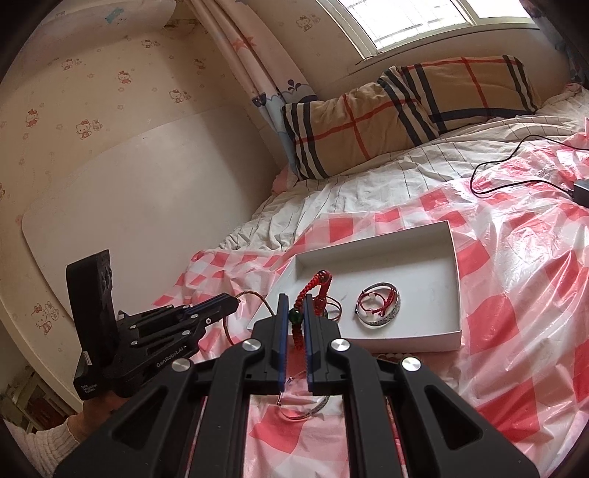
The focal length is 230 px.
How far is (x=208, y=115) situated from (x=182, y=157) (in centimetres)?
33.3

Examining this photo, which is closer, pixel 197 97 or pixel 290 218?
pixel 290 218

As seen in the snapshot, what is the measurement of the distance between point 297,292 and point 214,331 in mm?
175

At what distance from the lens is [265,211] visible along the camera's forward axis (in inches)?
39.50

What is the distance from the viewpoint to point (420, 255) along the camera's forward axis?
295 millimetres

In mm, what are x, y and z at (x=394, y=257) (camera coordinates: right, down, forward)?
(151, 17, 325)

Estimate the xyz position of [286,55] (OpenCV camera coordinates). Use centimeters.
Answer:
(-4.6, -95.8, 83.4)

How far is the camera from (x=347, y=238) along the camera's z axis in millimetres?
480

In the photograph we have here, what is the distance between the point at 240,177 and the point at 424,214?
95.7cm

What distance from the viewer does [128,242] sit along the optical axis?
66.7 cm

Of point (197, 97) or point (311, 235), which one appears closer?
point (311, 235)

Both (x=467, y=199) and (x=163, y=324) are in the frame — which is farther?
(x=467, y=199)

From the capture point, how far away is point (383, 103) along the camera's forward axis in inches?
27.42

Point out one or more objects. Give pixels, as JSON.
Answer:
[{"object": "red braided bracelet", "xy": [313, 291]}]

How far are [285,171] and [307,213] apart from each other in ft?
1.520

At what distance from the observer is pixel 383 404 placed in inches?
1.80

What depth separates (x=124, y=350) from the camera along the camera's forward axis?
0.127 meters

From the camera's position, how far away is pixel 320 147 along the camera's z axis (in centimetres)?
89.8
